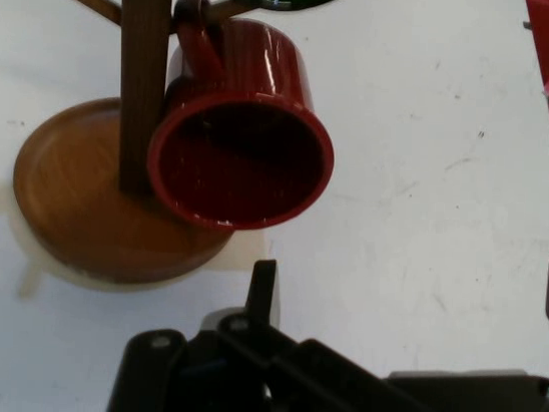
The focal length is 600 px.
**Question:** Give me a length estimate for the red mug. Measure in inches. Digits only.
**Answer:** 4.7

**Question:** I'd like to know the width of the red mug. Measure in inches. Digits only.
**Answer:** 3.3

